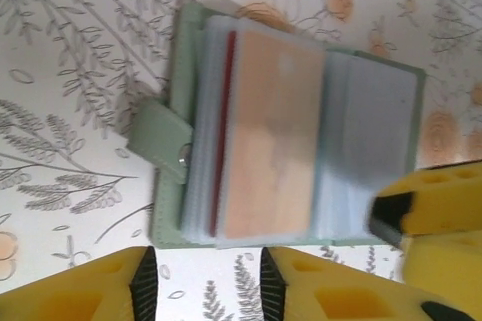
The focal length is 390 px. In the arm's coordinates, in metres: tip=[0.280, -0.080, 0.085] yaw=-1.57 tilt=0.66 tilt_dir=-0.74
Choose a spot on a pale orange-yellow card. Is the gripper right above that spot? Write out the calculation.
Pale orange-yellow card: at (276, 83)
Going straight down, the gripper lands at: (125, 209)
Gap right in the image ≈ 0.062 m
Gap up in the image ≈ 0.052 m
Image right, in the arm's axes = (cos(yaw), sin(yaw)) = (cos(-1.57), sin(-1.57)) = (0.001, -1.000)
Image up, in the arm's axes = (-sin(yaw), cos(yaw)) = (1.000, 0.001)
Move = gap right × image right + gap up × image up = 0.062 × (0.001, -1.000) + 0.052 × (1.000, 0.001) = (0.052, -0.062) m
Target = tip + move = (0.280, -0.080) + (0.052, -0.062) = (0.332, -0.142) m
Length of the move = √(0.052² + (-0.062)²) = 0.081 m
Lined up (within 0.02 m)? 0.081 ≥ 0.02, so no
